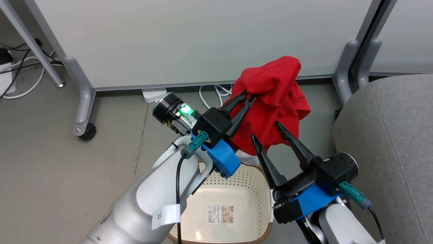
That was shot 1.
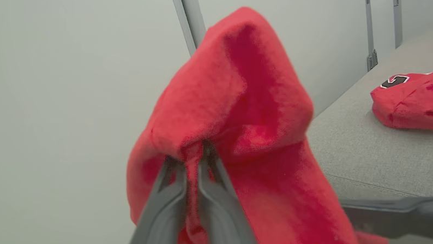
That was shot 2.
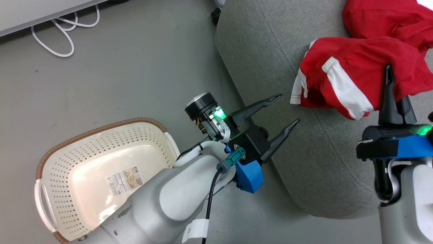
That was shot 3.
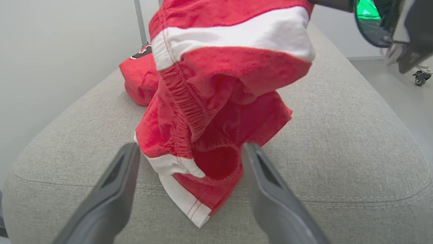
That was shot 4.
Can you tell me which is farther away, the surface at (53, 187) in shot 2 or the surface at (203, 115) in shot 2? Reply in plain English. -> Between the surface at (53, 187) in shot 2 and the surface at (203, 115) in shot 2, the greater distance from the camera belongs to the surface at (53, 187) in shot 2.
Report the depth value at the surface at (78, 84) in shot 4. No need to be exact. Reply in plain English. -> Along the camera's viewing axis, the surface at (78, 84) in shot 4 is 87cm out.
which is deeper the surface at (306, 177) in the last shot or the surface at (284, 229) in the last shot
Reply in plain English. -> Of the two, the surface at (306, 177) in the last shot and the surface at (284, 229) in the last shot, the farther is the surface at (306, 177) in the last shot.
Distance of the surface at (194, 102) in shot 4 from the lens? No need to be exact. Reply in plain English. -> The camera is separated from the surface at (194, 102) in shot 4 by 15cm.
